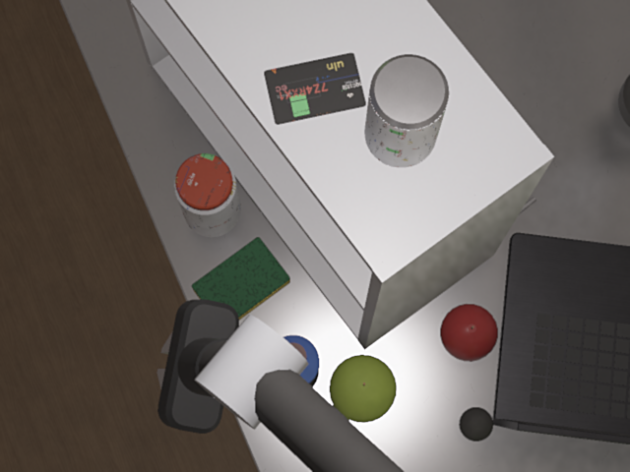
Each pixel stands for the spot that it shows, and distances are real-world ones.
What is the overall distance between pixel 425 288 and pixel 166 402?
413mm

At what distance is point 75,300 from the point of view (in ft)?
8.50

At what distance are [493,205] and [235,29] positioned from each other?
0.949 feet

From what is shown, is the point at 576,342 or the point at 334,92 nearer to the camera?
the point at 334,92

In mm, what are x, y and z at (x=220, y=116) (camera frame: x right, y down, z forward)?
(-101, -128, 1452)

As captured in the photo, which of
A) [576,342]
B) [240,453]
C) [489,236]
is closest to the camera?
[489,236]

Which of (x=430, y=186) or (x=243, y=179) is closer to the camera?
(x=430, y=186)

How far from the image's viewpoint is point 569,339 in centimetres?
160.4

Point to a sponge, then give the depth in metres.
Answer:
[244, 278], 1.608 metres

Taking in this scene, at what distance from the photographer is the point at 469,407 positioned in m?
1.60

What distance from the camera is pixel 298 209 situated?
1429 mm

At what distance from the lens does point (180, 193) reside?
1.51 m

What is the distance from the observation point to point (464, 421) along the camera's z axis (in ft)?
5.12

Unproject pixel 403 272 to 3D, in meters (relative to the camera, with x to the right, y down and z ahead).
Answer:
(0.081, 0.034, 1.241)

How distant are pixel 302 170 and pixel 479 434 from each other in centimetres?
48.0

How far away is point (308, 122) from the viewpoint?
1.24 metres

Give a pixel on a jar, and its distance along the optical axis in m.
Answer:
(208, 195), 1.514 m

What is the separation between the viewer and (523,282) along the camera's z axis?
1.62 meters

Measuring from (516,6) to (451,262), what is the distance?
17.75 inches
